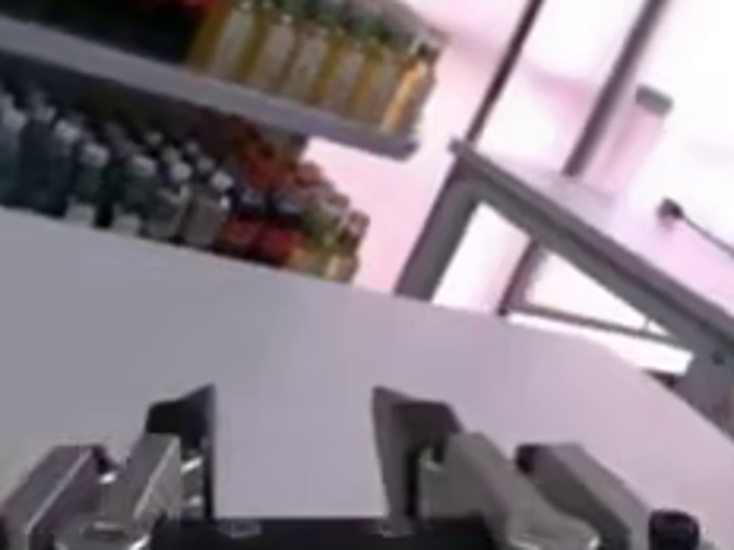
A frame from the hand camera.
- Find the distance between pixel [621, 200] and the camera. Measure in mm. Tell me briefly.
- Pixel [621, 200] is at a depth of 1770 mm.
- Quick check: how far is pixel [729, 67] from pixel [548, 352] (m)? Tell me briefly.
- The distance separating pixel [729, 67] and pixel [548, 352] is roughly 2.499 m.
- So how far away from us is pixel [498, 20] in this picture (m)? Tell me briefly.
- From the lens, pixel [498, 20] is about 2.532 m away.
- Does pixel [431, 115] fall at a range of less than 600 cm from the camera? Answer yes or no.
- yes
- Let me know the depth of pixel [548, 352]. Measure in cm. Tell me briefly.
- The z-distance from the camera to pixel [548, 352] is 79.8 cm.
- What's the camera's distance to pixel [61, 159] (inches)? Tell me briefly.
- The estimated depth of pixel [61, 159] from the camera is 55.3 in.
